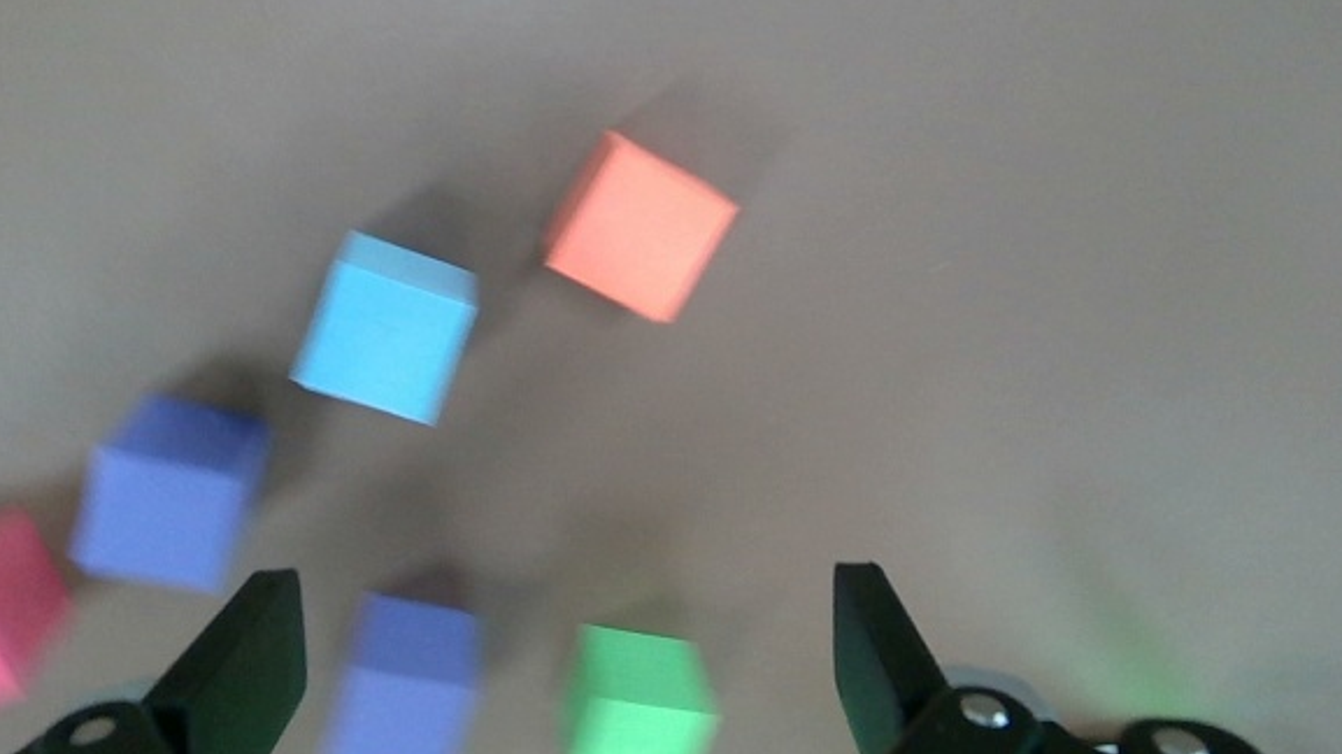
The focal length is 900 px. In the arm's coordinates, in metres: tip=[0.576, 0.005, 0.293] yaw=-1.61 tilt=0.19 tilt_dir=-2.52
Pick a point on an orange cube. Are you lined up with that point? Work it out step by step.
Orange cube: at (645, 229)
Going straight down, the gripper lands at: (528, 217)
Offset right in the image ≈ 0.051 m
Offset up in the image ≈ 0.006 m
Image right, in the arm's axes = (cos(yaw), sin(yaw)) = (cos(-1.61), sin(-1.61)) = (-0.039, -0.999)
Image up, in the arm's axes = (-sin(yaw), cos(yaw)) = (0.999, -0.039)
Move = offset right × image right + offset up × image up = 0.051 × (-0.039, -0.999) + 0.006 × (0.999, -0.039) = (0.004, -0.051) m
Target = tip + move = (0.576, 0.005) + (0.004, -0.051) = (0.580, -0.046) m
Distance to move = √(0.004² + (-0.051)²) = 0.051 m
Lined up (within 0.02 m)? 0.051 ≥ 0.02, so no
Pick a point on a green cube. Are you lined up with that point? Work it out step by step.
Green cube: at (640, 713)
Going straight down, the gripper lands at: (528, 217)
Offset right in the image ≈ 0.048 m
Offset up in the image ≈ -0.256 m
Image right, in the arm's axes = (cos(yaw), sin(yaw)) = (cos(-1.61), sin(-1.61)) = (-0.039, -0.999)
Image up, in the arm's axes = (-sin(yaw), cos(yaw)) = (0.999, -0.039)
Move = offset right × image right + offset up × image up = 0.048 × (-0.039, -0.999) + (-0.256) × (0.999, -0.039) = (-0.258, -0.038) m
Target = tip + move = (0.576, 0.005) + (-0.258, -0.038) = (0.318, -0.033) m
Distance to move = √((-0.258)² + (-0.038)²) = 0.261 m
Lined up (within 0.02 m)? 0.261 ≥ 0.02, so no
